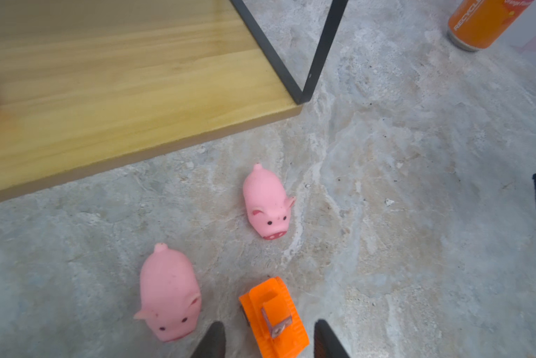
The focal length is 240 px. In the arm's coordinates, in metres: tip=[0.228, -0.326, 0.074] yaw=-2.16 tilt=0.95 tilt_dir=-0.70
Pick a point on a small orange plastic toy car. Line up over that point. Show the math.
Small orange plastic toy car: at (269, 308)
Going straight down, the gripper lands at: (255, 332)
Offset right in the image ~ 0.006 m
Offset up in the image ~ 0.011 m
Image right, in the arm's axes = (cos(yaw), sin(yaw)) = (cos(-2.16), sin(-2.16)) = (-0.556, -0.831)
Image up, in the arm's axes = (-sin(yaw), cos(yaw)) = (0.831, -0.556)
Move = offset right * image right + offset up * image up = 0.006 * (-0.556, -0.831) + 0.011 * (0.831, -0.556) = (0.006, -0.011) m
Goal = tip + move = (0.228, -0.326) + (0.006, -0.011) = (0.234, -0.337) m
Length of the move = sqrt(0.006**2 + (-0.011)**2) = 0.013 m
Lined up to begin with (within 0.02 m)? 0.013 < 0.02, so yes
